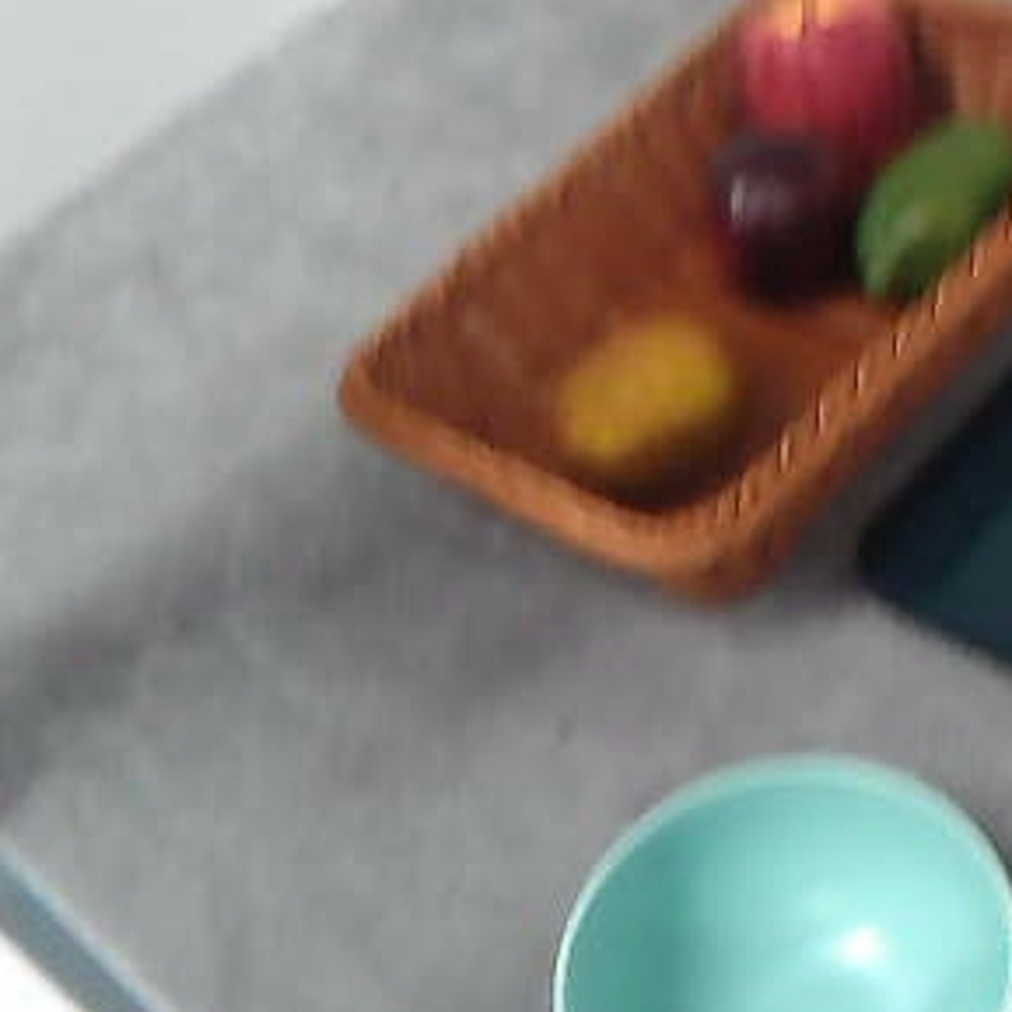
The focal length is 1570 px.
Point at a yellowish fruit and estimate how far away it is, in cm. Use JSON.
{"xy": [649, 397], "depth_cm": 53.6}
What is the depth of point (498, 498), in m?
0.521
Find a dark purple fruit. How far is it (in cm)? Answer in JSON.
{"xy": [782, 208], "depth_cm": 56.4}
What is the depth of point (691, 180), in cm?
63.3
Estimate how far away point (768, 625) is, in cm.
53.0
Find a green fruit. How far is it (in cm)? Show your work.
Position in the image: (940, 201)
Edge pixels: (859, 275), (1007, 126)
Size in pixels = sqrt((1007 - 859)**2 + (275 - 126)**2) = 210 px
Real size ~ 7.2 cm
Distance = focal length * real size / size in pixels = 1570 * 7.2 / 210 = 53.8 cm
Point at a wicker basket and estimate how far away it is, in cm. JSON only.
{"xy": [488, 334], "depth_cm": 59.4}
